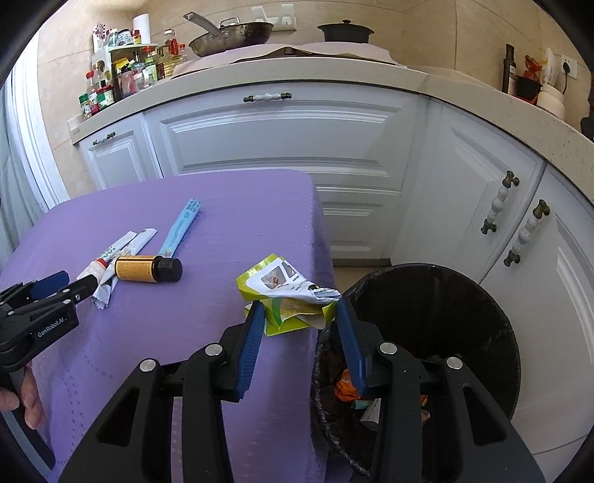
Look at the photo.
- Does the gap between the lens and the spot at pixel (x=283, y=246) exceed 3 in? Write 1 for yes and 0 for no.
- 1
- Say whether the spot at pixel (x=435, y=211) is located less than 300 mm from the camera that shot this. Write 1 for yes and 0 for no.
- 0
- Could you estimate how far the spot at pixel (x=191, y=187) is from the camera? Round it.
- ~29 cm
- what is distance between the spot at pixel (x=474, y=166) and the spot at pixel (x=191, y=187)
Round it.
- ~49 cm
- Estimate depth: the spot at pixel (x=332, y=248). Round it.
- ~83 cm
